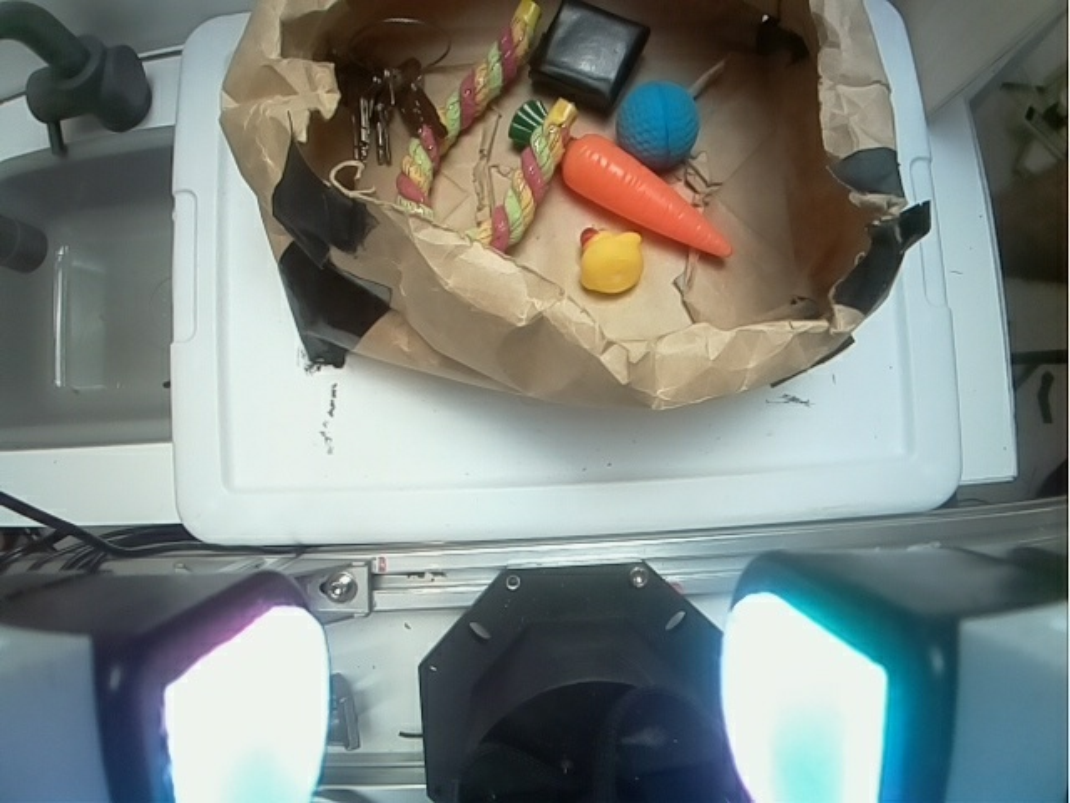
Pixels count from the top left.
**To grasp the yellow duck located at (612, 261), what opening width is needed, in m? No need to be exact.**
About 0.03 meters.

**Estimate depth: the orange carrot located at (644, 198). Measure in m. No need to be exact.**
About 0.27 meters.

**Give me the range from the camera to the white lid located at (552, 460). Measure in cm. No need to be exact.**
About 28 centimeters.

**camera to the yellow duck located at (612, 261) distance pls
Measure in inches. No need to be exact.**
About 11 inches.

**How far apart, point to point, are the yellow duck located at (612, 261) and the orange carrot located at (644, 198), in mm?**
About 35 millimeters.

